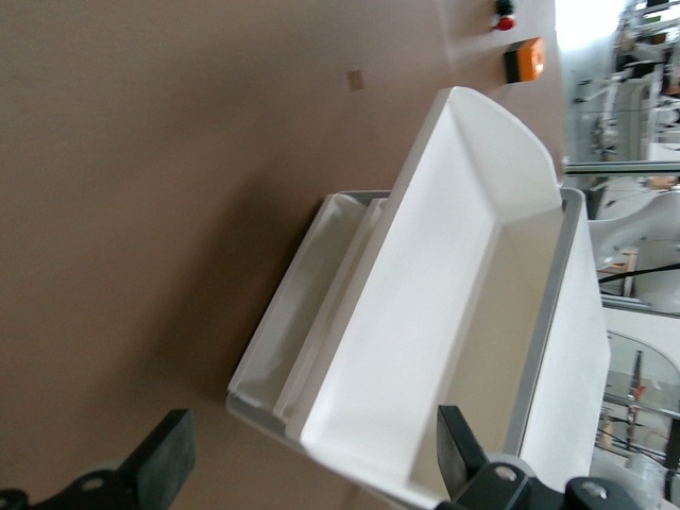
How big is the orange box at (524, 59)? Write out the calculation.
Actual size ≈ 8.6 cm
Endpoints: (522, 40), (527, 80)
Size in pixels = √((527 - 522)² + (80 - 40)²) = 40 px
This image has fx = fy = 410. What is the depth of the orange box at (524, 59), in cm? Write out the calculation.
Depth = focal length · actual size / size in pixels = 410 · 8.6 / 40 = 88.2 cm
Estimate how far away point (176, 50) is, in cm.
35.6
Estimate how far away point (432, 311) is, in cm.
33.4
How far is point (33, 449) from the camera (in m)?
0.302
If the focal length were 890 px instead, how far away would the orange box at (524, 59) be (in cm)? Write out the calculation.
Depth = focal length · actual size / size in pixels = 890 · 8.6 / 40 = 191.3 cm
